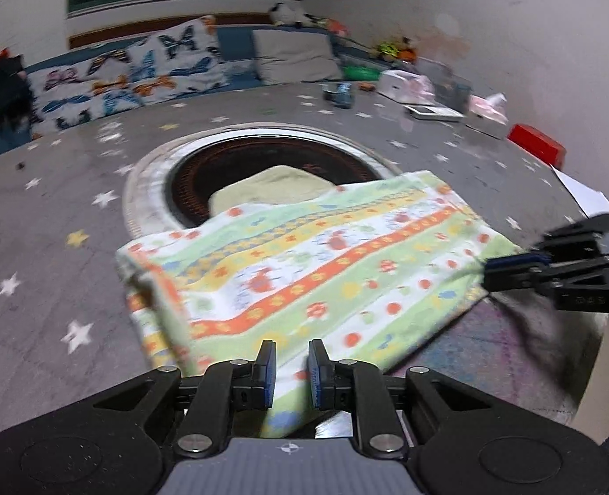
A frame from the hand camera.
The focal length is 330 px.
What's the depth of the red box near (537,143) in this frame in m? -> Approximately 1.237 m.
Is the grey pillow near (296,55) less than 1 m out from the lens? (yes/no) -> No.
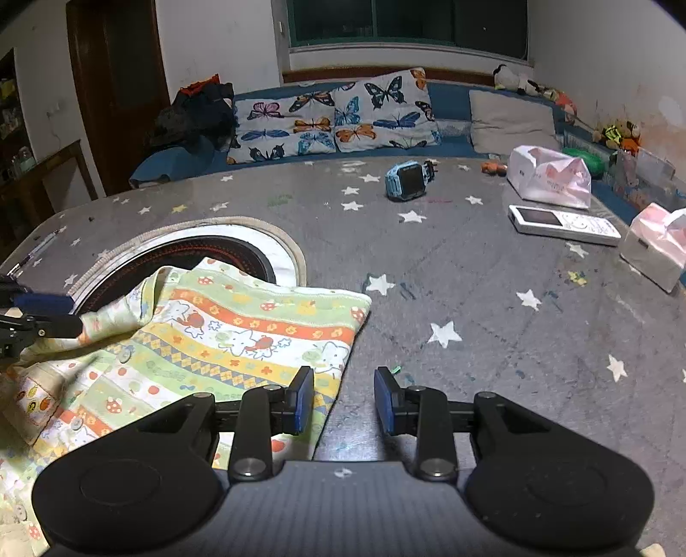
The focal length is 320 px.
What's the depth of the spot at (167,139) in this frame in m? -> Approximately 1.234 m.
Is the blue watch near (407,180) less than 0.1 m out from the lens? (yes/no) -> No.
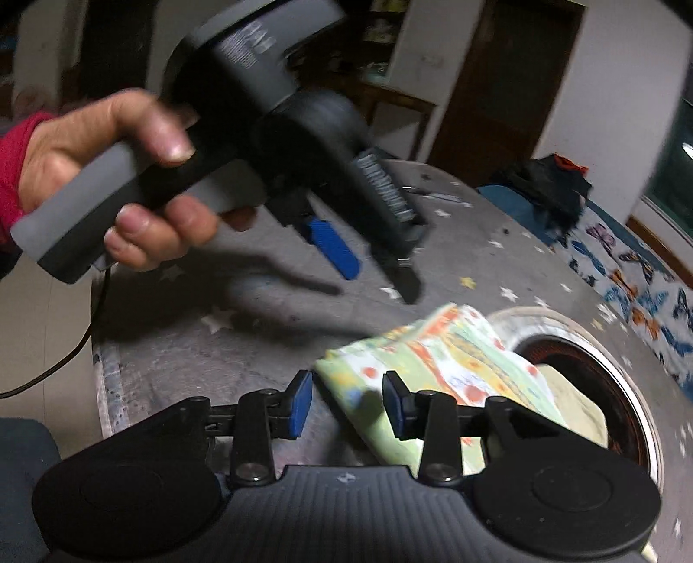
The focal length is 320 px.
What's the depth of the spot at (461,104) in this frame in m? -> Approximately 2.133 m.
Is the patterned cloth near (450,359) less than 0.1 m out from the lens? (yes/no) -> No.
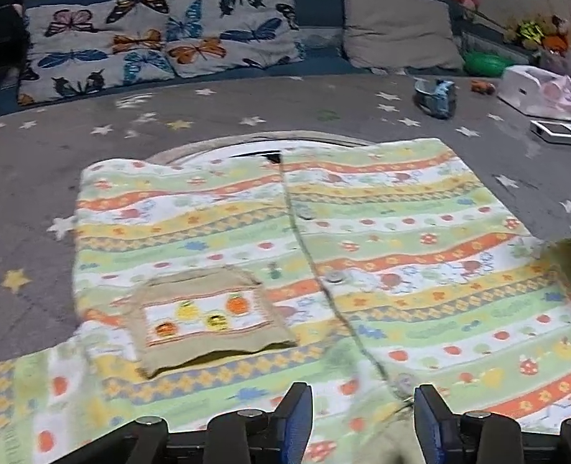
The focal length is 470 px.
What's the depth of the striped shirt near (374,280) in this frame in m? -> Approximately 0.279 m.
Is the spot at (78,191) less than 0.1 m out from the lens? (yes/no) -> No.
